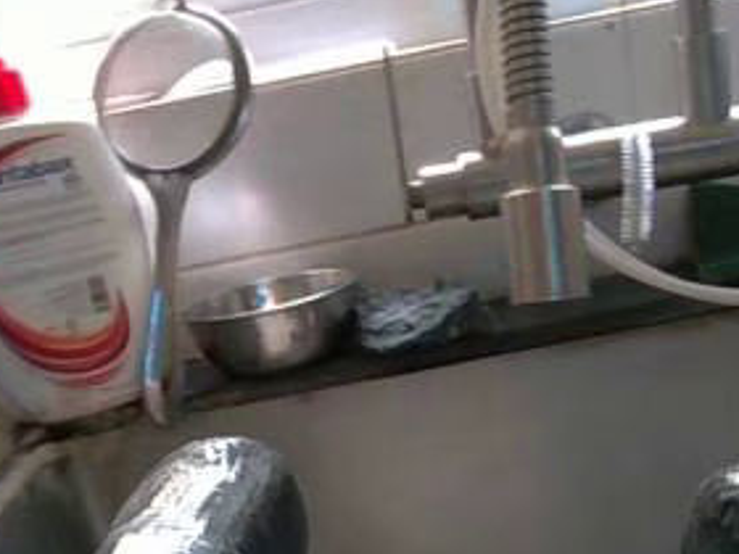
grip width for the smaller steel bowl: 0.076 m.
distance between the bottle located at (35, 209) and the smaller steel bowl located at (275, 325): 0.117 m.
